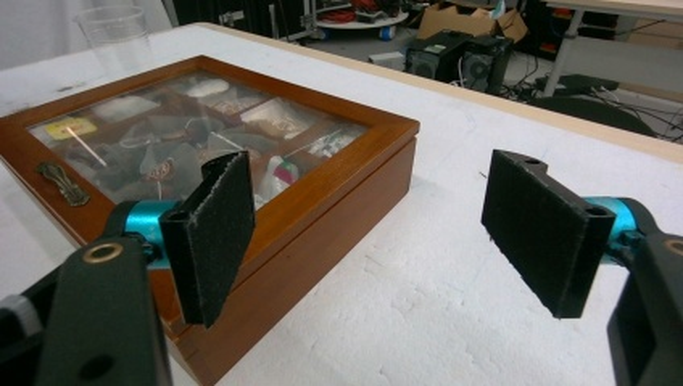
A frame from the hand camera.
* **nearest to cam (the box at (x=322, y=234)|the cup at (x=113, y=37)):** box
* **depth reading for the brass clasp at (x=62, y=182) (cm):** 19.9
* **point (x=522, y=47) range from camera (cm):** 257.1
* **depth to point (x=84, y=16) (cm):** 38.6
* **greater camera distance (point (x=588, y=44), point (x=244, y=176)):** point (x=588, y=44)
* **viewer distance to point (x=177, y=188) (cm):** 21.0
* **lens-to-point (x=255, y=356) distance (cm):** 18.3
